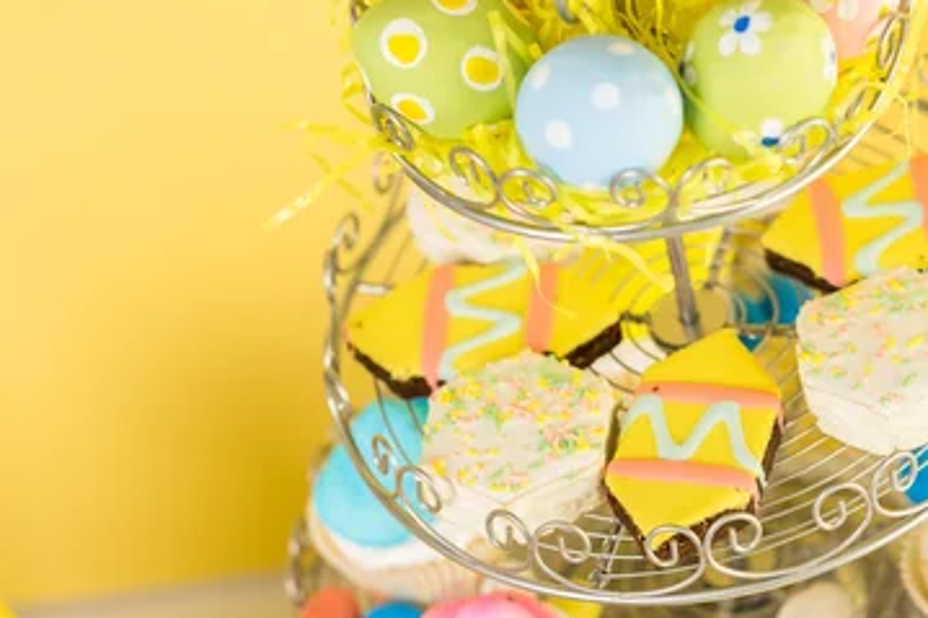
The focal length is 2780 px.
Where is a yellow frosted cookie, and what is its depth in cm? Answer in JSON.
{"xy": [489, 319], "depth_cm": 93.0}
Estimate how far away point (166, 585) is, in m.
1.161
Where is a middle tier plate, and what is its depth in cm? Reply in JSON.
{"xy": [732, 546], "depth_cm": 85.6}
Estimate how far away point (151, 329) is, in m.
1.068
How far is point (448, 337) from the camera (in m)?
0.928
